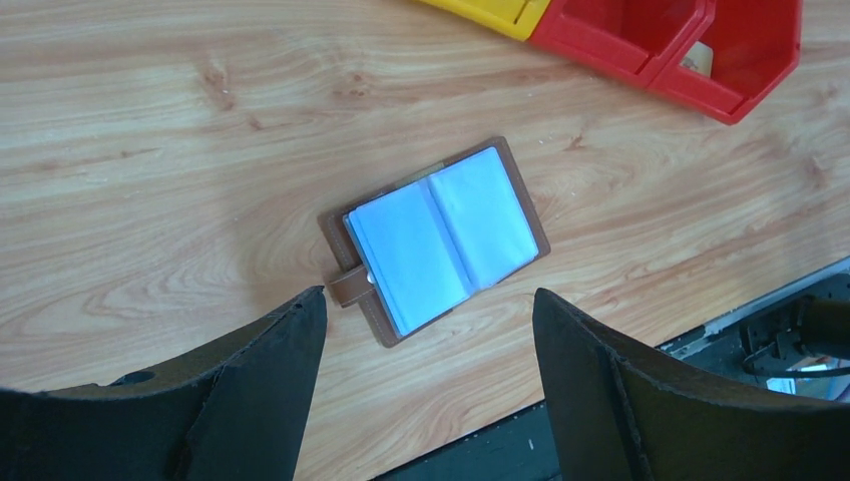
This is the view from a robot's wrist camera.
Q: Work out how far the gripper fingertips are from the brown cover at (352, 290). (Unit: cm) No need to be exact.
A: About 15 cm.
